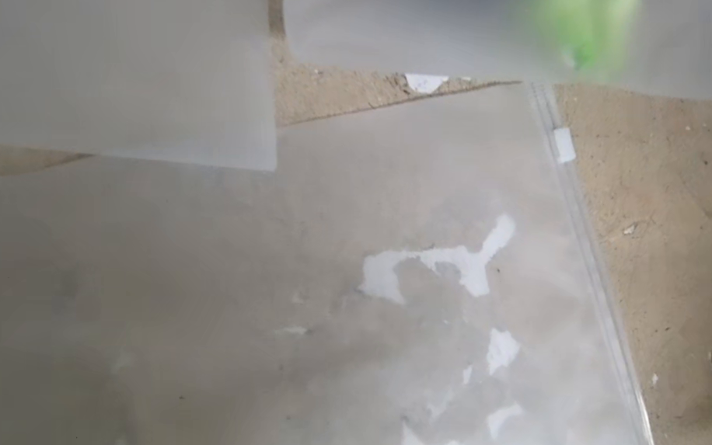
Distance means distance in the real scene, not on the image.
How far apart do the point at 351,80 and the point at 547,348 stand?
0.109 m

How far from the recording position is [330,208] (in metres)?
0.171

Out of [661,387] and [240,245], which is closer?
[240,245]

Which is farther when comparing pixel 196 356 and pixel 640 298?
pixel 640 298

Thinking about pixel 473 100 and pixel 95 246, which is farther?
pixel 473 100

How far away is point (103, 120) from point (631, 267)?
0.181m

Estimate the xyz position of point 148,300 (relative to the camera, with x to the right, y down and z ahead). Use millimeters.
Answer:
(-52, 21, 155)

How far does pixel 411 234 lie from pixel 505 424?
0.229 ft

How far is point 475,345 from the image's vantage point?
173mm

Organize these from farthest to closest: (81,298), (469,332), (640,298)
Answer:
(640,298) → (469,332) → (81,298)

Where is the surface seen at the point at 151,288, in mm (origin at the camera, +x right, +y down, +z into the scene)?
(-51, 18, 155)

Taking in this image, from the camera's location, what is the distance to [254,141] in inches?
6.68

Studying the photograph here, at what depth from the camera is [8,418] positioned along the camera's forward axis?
0.468 ft

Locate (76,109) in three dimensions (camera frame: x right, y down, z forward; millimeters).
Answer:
(-67, -25, 161)

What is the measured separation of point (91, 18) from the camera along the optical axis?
0.167 meters

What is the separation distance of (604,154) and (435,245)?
86 mm

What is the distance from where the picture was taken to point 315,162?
173 mm

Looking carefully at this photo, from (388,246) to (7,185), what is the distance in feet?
0.308

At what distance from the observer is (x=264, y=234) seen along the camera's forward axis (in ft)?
0.541

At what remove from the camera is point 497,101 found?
195 millimetres

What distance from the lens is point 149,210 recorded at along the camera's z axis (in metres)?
0.160

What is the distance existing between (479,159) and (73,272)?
122mm

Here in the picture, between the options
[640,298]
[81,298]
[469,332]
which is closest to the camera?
[81,298]
